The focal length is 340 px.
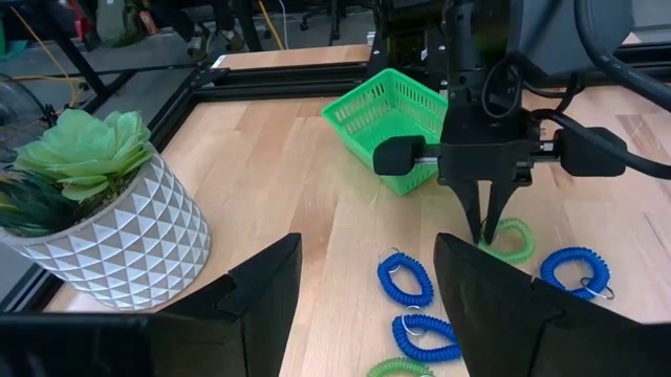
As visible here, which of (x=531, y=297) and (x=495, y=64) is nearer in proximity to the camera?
(x=531, y=297)

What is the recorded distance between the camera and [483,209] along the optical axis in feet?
1.167

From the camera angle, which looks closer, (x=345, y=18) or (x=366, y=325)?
(x=366, y=325)

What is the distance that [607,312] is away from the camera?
0.062m

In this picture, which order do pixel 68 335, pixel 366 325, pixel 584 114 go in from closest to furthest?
pixel 68 335 → pixel 366 325 → pixel 584 114

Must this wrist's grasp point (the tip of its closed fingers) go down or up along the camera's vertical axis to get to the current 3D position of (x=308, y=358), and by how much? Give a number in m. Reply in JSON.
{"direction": "down", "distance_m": 0.119}

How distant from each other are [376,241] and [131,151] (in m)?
0.234

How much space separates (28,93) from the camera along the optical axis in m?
1.918

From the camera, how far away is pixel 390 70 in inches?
17.73

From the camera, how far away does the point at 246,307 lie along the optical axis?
2.39 inches

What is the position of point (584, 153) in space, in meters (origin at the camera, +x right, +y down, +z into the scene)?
(0.176, -0.027, 0.240)

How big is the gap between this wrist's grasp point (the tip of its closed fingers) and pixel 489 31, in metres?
0.190

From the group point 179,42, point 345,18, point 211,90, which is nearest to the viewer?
point 211,90

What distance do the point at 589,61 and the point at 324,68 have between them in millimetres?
431

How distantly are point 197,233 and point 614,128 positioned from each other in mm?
490

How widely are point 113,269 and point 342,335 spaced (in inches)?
7.85

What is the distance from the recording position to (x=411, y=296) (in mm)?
293

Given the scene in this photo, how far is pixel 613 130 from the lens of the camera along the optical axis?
15.69 inches

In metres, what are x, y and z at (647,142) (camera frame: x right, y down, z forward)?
(0.347, -0.055, 0.377)

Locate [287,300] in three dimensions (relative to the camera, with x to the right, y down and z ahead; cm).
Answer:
(-1.3, 2.7, 8.6)

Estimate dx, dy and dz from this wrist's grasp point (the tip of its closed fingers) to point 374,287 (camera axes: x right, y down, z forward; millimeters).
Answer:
(24, 69, 204)

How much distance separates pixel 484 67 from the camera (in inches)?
9.96

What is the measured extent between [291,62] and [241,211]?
0.346 m

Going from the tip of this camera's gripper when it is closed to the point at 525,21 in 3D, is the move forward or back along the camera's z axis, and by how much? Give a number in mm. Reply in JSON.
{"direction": "forward", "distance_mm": 76}

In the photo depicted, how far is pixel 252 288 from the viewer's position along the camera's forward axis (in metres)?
0.068

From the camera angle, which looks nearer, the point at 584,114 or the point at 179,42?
the point at 584,114

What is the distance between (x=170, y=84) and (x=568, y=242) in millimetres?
2873
